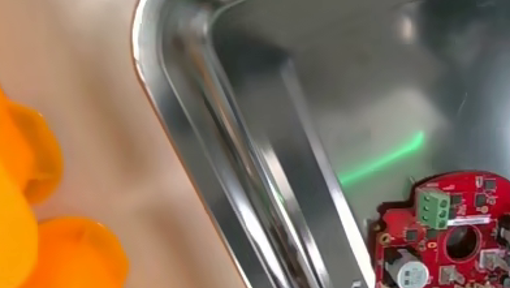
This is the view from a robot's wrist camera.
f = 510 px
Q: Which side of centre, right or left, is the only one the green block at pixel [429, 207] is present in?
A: Right.
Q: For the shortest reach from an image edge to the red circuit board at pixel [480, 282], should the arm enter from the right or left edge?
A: Right.
